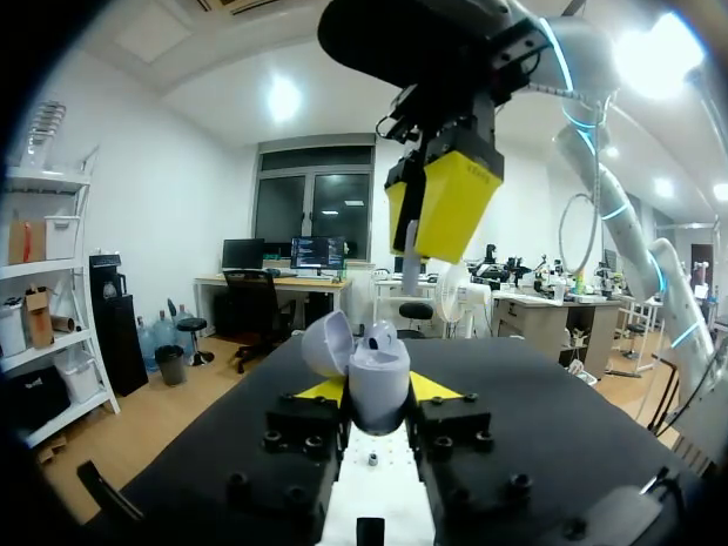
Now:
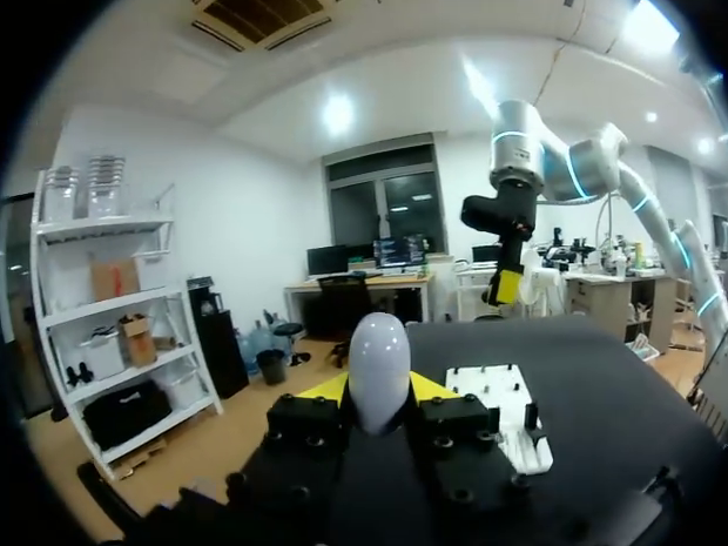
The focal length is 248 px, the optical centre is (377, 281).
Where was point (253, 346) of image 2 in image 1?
[154, 340]
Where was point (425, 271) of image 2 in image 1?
[341, 277]
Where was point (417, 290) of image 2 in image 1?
[330, 296]
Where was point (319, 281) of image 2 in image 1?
[227, 274]
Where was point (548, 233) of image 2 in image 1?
[480, 249]
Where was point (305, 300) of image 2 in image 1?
[214, 294]
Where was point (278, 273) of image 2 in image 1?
[190, 261]
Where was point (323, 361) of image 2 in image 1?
[226, 363]
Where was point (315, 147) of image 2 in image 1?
[253, 131]
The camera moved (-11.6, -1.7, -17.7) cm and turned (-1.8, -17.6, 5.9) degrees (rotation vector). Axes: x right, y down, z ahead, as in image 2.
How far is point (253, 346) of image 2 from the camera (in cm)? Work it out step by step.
In image 1: (154, 340)
Lens distortion: too large to triangulate
Depth ≈ 204.5 cm
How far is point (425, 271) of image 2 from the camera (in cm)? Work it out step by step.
In image 1: (341, 277)
Lens distortion: small
Without the rotation = (341, 277) rotated by (1.8, 17.6, -5.9) degrees = (417, 269)
Disparity in x = 417 − 425 = -8 px, too small to triangulate
Depth ≈ 257.7 cm
